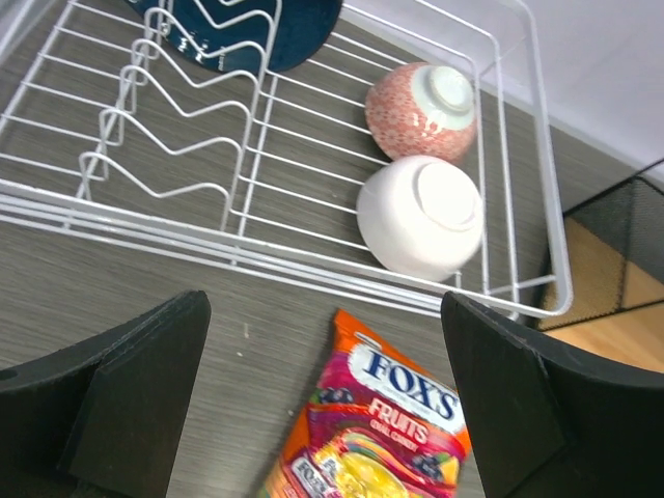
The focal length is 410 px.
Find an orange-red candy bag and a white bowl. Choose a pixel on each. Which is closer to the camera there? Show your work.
Orange-red candy bag: pixel (379, 433), depth ≈ 26.7 cm
White bowl: pixel (420, 210), depth ≈ 29.9 cm
Depths: 26.7 < 29.9
Answer: orange-red candy bag
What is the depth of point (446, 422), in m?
0.287
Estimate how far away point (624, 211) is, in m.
0.357
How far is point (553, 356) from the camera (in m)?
0.085
